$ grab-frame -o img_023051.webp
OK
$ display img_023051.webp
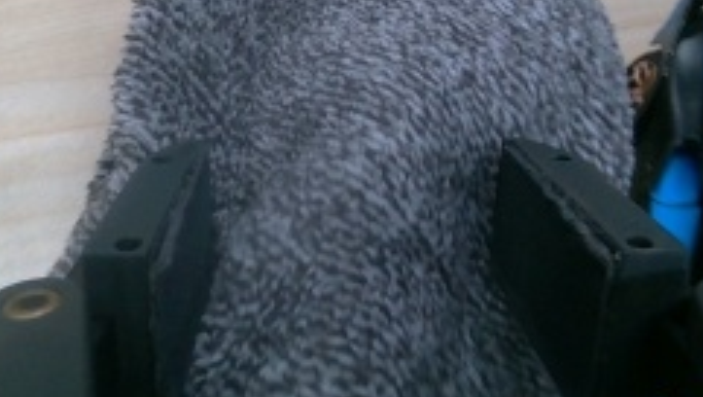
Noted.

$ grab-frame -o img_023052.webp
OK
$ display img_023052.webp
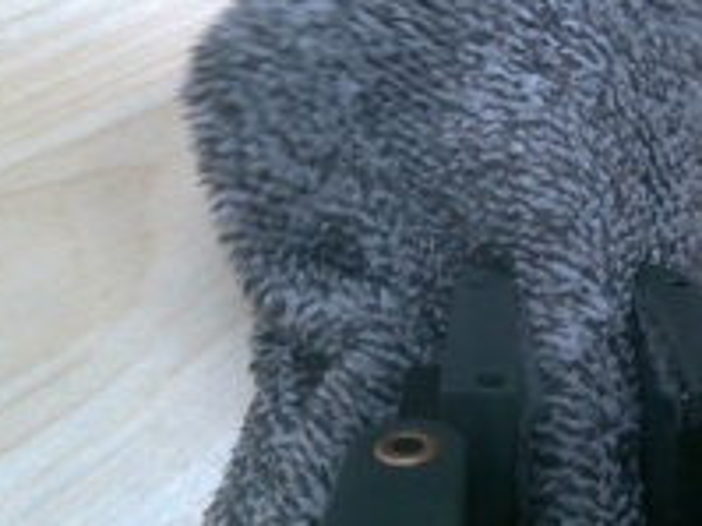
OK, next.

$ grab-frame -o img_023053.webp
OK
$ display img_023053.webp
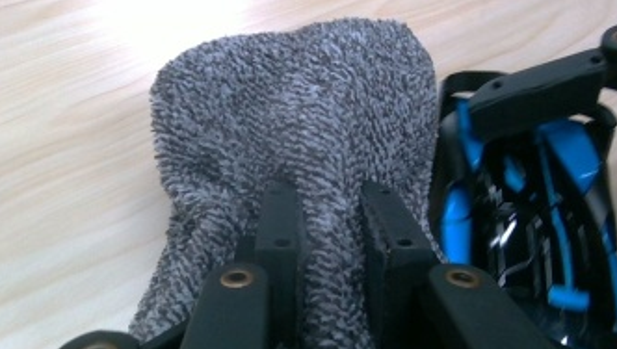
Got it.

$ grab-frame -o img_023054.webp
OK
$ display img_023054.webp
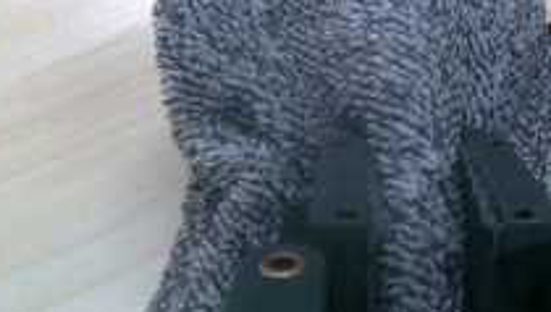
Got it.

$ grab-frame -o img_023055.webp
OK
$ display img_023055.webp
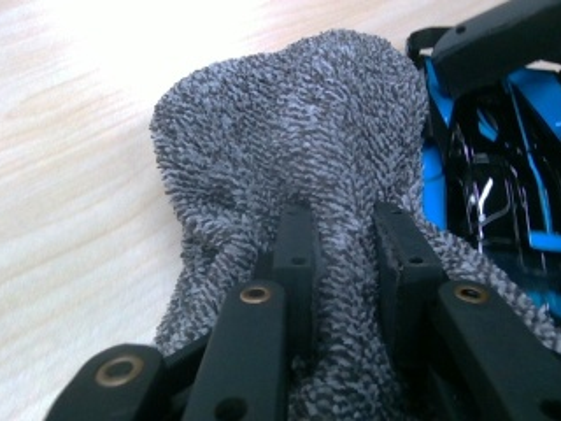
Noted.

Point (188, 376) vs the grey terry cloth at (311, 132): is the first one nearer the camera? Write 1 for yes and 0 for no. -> 1
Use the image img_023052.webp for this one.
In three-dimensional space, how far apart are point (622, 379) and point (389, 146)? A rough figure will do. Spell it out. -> four centimetres
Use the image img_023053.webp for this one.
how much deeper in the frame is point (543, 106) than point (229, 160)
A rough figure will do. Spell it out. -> five centimetres
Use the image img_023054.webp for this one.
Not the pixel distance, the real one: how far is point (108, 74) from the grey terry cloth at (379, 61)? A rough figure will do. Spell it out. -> twelve centimetres
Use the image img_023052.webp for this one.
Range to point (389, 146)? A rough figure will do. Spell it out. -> nine centimetres
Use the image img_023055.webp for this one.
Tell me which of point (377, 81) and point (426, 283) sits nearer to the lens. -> point (426, 283)
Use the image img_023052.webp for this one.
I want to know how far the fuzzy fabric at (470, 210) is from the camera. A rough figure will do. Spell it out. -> nine centimetres
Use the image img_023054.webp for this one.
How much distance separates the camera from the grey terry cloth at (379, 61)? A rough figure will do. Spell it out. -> eight centimetres
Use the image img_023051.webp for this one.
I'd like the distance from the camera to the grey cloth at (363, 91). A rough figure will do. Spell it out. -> nine centimetres
